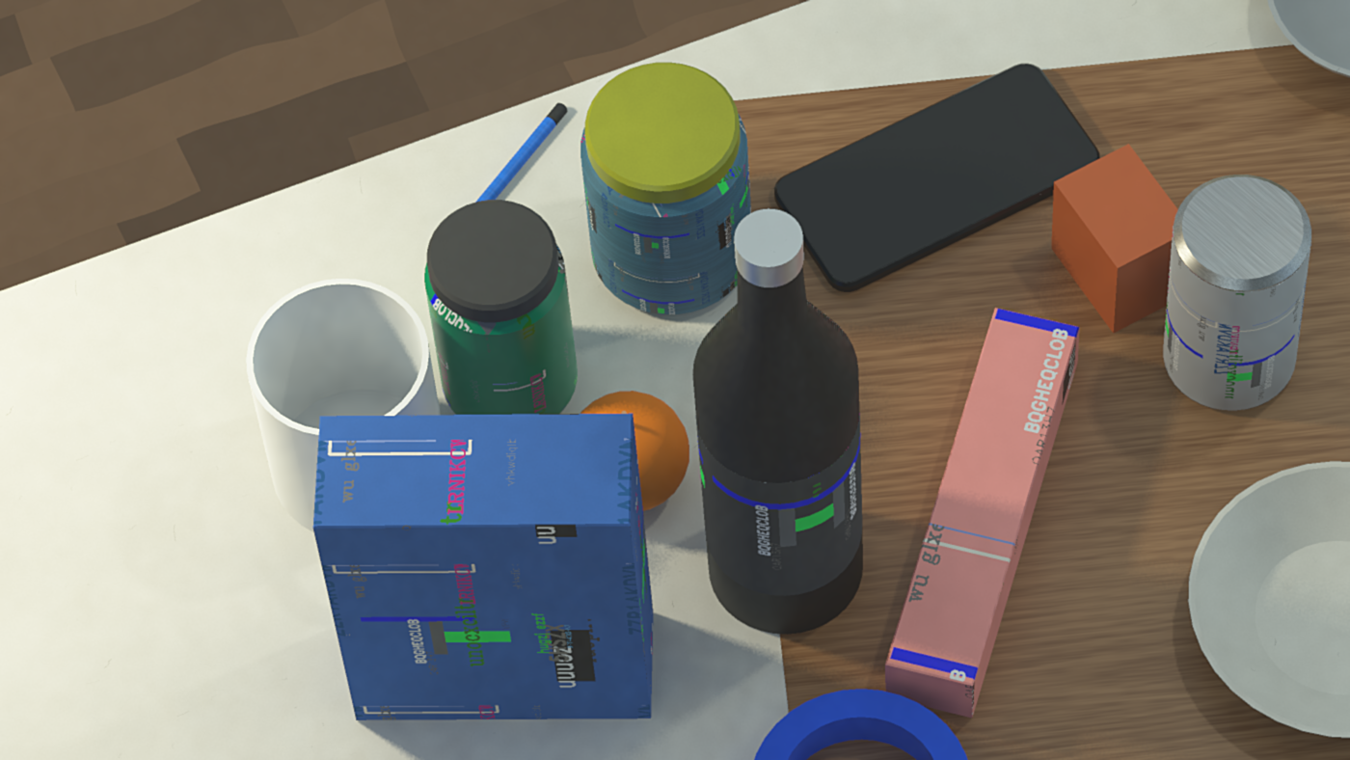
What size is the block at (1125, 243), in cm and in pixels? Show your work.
Actual span ≈ 8.2 cm
Edges: (1073, 172), (1166, 300)
Span in the image = sqrt((1166 - 1073)^2 + (300 - 172)^2) = 158 px
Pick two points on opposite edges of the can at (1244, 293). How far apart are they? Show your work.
Actual span ≈ 6.5 cm
Edges: (1169, 287), (1303, 298)
Span in the image = sqrt((1303 - 1169)^2 + (298 - 287)^2) = 134 px
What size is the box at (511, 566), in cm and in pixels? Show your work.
Actual span ≈ 15.5 cm
Edges: (322, 568), (648, 565)
Span in the image = sqrt((648 - 322)^2 + (568 - 565)^2) = 326 px
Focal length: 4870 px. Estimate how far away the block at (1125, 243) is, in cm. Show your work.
Distance from the camera = focal length * actual span / span in the image = 4870 * 8.2 / 158 = 252.7 cm
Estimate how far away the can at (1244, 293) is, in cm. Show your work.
Distance from the camera = focal length * actual span / span in the image = 4870 * 6.5 / 134 = 236.2 cm
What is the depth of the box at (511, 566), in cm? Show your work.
Distance from the camera = focal length * actual span / span in the image = 4870 * 15.5 / 326 = 231.5 cm
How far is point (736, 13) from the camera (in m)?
3.675
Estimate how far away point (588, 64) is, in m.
3.657
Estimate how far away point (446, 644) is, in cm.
228.7
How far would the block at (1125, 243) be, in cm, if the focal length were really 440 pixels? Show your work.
Distance from the camera = focal length * actual span / span in the image = 440 * 8.2 / 158 = 22.8 cm
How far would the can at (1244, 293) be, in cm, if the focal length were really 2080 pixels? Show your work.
Distance from the camera = focal length * actual span / span in the image = 2080 * 6.5 / 134 = 100.9 cm
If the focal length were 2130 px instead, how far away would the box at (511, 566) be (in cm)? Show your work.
Distance from the camera = focal length * actual span / span in the image = 2130 * 15.5 / 326 = 101.3 cm
